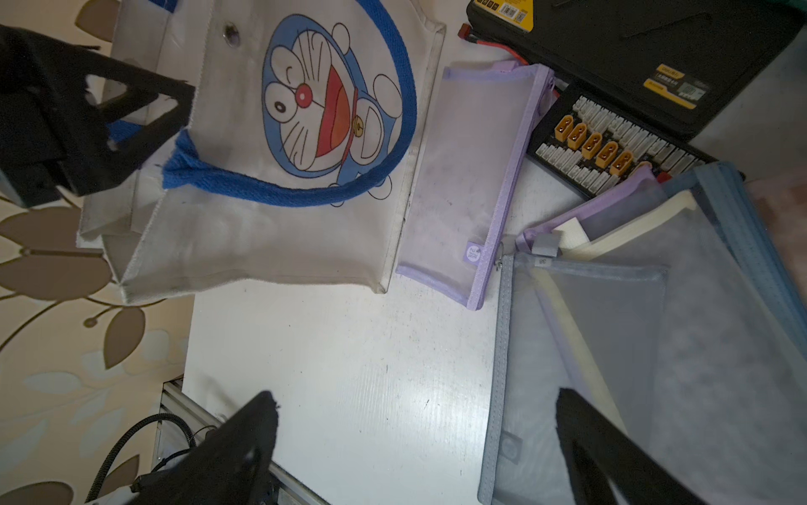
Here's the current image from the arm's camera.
- Is the lilac pencil pouch at pixel x=491, y=104 positioned to the left or right of the gripper in this frame?
- right
- how far is the lilac pencil pouch at pixel x=491, y=104 in front of gripper along the direction its pointing
Answer in millimeters.
- ~281 millimeters
- How far vertically does the lilac pencil pouch at pixel x=491, y=104 sit from the gripper's forward line, in the gripper's own frame, in millimeters?
- 81 millimeters up
